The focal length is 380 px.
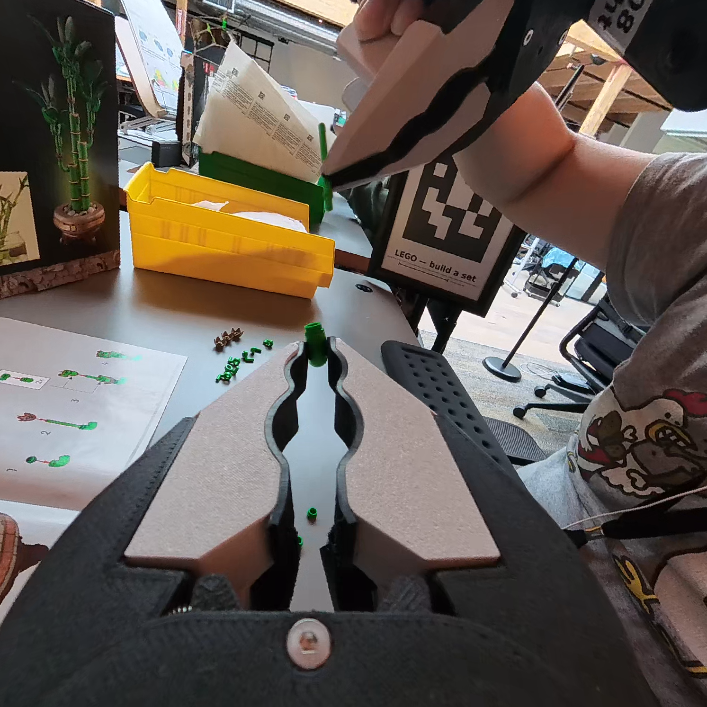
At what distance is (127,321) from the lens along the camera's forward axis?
1.329ft

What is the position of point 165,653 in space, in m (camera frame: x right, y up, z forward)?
(-0.024, -0.039, 0.045)

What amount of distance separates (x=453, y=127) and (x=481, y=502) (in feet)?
0.630

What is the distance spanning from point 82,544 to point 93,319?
1.333 feet

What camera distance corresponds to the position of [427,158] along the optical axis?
20.6cm

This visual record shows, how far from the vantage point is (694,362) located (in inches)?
12.61

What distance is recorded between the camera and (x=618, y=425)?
13.86 inches

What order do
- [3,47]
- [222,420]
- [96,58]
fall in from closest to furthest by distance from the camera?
[222,420], [3,47], [96,58]

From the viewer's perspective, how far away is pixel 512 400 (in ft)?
7.132

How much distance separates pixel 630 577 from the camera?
11.58 inches

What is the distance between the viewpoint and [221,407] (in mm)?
95

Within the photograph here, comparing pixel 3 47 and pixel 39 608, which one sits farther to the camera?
pixel 3 47

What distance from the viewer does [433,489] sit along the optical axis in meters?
0.076

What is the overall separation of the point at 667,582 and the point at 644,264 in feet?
0.862

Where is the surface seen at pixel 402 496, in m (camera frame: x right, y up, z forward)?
(0.009, -0.028, 0.074)

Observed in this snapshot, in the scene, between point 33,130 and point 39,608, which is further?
point 33,130

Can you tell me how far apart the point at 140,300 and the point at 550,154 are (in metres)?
0.467

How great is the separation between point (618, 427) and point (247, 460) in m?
0.373

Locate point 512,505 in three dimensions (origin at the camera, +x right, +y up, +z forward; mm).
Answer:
(30, -29, 74)

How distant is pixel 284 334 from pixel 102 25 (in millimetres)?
354

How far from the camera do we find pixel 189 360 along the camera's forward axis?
1.253 feet

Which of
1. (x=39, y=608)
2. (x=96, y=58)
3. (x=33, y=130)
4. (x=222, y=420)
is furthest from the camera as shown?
(x=96, y=58)

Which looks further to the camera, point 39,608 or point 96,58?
point 96,58
